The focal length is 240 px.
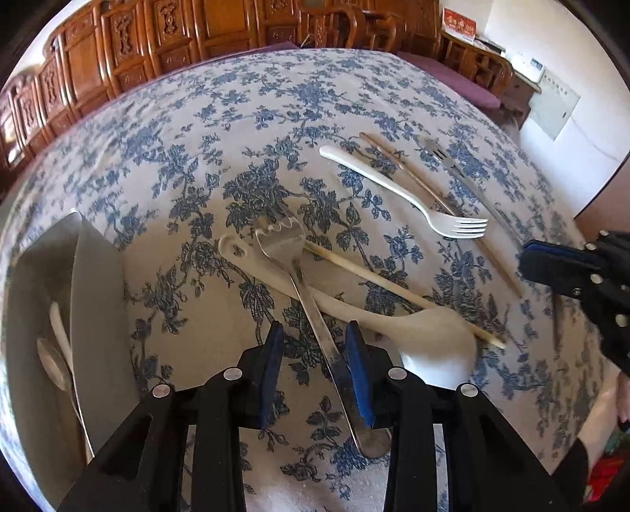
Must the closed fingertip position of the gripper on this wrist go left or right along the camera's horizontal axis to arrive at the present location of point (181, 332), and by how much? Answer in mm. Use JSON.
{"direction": "left", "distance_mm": 80}

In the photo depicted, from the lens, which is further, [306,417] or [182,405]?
[306,417]

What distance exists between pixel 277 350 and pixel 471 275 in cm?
14.4

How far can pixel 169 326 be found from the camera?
0.127m

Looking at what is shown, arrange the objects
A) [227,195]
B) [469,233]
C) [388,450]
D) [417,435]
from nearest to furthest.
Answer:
[417,435]
[388,450]
[469,233]
[227,195]

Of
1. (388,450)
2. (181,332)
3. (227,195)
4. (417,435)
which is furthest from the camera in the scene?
(227,195)

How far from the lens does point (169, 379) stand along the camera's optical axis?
0.113 metres

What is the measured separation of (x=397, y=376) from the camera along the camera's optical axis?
7.5cm

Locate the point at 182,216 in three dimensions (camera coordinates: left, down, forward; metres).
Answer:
(0.101, -0.039, 0.162)

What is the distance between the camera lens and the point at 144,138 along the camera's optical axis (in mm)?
217

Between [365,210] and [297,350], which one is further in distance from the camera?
[365,210]

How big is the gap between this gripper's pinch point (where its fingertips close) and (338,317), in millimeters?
16

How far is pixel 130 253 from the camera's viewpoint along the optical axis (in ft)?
0.485

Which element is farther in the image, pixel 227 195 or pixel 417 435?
pixel 227 195

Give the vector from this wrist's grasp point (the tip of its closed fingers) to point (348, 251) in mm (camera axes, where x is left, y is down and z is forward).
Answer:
(-22, -45, 25)

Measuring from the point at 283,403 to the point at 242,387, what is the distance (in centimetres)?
5.1

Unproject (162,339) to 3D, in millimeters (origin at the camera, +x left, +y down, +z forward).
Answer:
(94, 44, 123)

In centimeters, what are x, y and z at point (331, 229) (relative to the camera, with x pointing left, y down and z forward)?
(-1.1, -2.6, 16.2)

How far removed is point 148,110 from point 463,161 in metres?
0.456

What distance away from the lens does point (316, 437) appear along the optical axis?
106mm

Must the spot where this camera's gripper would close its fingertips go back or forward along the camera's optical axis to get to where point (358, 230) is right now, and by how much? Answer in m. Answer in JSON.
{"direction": "forward", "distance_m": 0.032}

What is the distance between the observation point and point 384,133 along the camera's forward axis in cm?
22.1

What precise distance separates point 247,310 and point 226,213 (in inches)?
2.97

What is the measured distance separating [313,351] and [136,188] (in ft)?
0.710

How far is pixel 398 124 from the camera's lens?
23.3cm

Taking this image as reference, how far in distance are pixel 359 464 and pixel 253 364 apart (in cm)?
8.6

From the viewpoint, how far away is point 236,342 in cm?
12.7
